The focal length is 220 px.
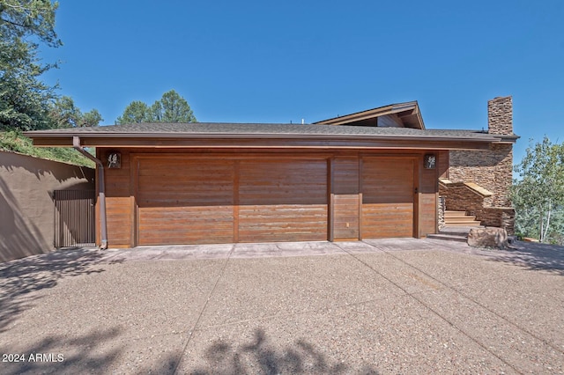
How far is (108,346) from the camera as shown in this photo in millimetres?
1981

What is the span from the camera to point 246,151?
18.7 feet

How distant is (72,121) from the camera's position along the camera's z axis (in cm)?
1714

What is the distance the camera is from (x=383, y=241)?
5898 millimetres

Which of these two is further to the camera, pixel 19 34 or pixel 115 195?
pixel 19 34

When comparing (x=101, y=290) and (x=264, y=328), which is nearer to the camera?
(x=264, y=328)

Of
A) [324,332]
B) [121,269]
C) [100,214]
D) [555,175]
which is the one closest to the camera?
[324,332]

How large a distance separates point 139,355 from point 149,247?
165 inches

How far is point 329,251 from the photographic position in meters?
5.09

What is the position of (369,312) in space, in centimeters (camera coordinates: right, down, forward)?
(102, 146, 254)

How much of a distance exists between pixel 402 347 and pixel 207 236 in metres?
4.91

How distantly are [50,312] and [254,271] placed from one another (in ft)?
8.51

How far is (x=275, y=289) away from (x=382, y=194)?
4418mm

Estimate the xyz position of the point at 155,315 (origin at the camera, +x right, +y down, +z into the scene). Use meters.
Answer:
(-1.45, 1.47, 2.51)

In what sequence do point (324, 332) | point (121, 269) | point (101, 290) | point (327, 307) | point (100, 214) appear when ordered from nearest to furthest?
point (324, 332)
point (327, 307)
point (101, 290)
point (121, 269)
point (100, 214)

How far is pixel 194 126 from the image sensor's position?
22.7 feet

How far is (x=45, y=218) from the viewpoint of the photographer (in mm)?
5172

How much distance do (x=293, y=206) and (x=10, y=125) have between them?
32.7 feet

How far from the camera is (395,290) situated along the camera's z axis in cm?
313

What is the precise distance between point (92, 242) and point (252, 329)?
18.8 feet

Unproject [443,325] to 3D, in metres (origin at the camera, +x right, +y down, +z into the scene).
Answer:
(1.71, 1.46, 2.30)

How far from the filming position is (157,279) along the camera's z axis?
3.55m

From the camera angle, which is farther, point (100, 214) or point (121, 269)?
point (100, 214)
